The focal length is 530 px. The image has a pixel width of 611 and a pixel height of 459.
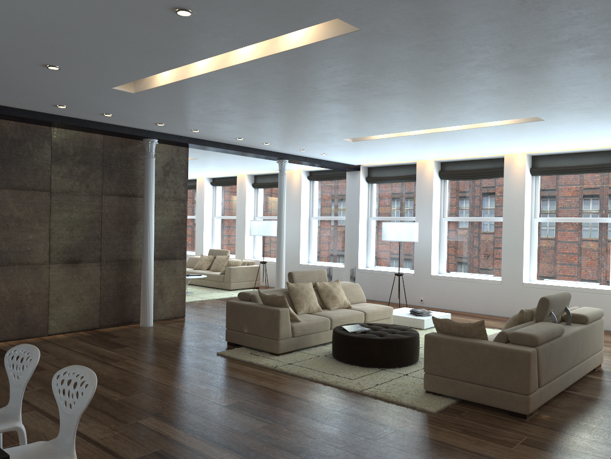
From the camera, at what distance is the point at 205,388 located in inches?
206

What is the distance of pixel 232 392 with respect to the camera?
16.7ft

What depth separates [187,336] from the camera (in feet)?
25.1

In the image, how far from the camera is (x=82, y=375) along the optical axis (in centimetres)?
274

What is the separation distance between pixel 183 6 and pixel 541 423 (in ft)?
13.9

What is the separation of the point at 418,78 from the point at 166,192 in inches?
203

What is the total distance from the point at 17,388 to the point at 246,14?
274cm

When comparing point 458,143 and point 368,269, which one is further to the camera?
point 368,269

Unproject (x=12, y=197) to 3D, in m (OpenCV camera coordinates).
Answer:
(-3.87, -0.42, 7.05)

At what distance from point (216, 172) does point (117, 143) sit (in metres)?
6.16

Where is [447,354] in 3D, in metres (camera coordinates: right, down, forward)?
(1.33, 1.16, 4.99)

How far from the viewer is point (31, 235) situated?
7235 mm

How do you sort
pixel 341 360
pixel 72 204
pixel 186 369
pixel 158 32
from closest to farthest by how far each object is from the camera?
pixel 158 32
pixel 186 369
pixel 341 360
pixel 72 204

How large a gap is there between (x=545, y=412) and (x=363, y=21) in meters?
3.66

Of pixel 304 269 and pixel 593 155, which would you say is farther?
pixel 304 269

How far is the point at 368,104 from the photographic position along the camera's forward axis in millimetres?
6050

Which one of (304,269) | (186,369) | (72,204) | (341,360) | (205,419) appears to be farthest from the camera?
(304,269)

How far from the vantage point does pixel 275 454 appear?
3740 mm

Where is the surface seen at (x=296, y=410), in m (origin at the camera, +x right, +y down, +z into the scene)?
(-0.08, 1.57, 4.64)

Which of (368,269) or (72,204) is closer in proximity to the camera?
(72,204)

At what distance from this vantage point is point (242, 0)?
10.9ft

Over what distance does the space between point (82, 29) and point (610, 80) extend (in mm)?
4540

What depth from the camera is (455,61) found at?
175 inches
